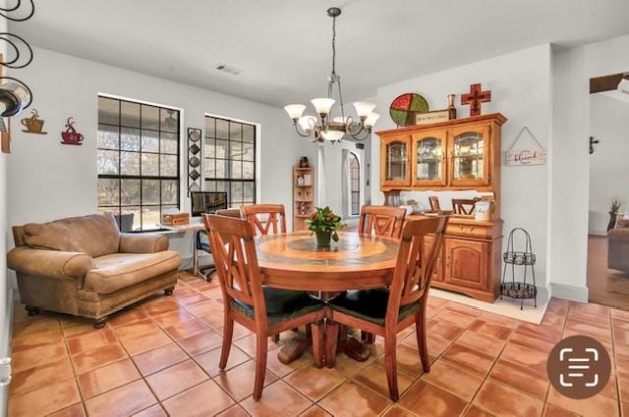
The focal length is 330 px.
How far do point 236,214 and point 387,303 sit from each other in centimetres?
172

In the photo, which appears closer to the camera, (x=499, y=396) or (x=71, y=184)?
(x=499, y=396)

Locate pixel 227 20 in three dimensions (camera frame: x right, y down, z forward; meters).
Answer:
(-0.74, -1.62, 2.80)

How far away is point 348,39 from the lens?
3125mm

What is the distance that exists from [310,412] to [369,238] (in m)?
1.34

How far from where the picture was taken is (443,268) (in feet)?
11.7

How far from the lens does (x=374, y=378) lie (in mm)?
1969

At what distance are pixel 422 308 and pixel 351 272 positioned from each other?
0.61 meters

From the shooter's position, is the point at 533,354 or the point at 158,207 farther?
the point at 158,207

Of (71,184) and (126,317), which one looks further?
(71,184)

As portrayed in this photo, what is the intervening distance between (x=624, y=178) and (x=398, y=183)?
6.68 meters

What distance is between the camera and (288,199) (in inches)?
228

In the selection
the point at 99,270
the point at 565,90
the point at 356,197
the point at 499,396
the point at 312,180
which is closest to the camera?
the point at 499,396

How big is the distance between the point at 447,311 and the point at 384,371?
129cm

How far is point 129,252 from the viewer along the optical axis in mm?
3496

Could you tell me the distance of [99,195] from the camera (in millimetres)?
3953

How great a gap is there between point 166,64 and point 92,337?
2930 millimetres

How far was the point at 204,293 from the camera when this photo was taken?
11.6 ft

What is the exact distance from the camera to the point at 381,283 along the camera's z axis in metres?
1.77

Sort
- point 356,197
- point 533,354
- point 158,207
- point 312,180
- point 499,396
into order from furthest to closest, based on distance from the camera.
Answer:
point 356,197
point 312,180
point 158,207
point 533,354
point 499,396

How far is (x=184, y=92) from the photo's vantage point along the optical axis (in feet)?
14.6

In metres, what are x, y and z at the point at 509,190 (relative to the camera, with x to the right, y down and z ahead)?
(2.08, -0.19, 3.49)

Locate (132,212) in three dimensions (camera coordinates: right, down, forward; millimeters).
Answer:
(-2350, 51, 4215)
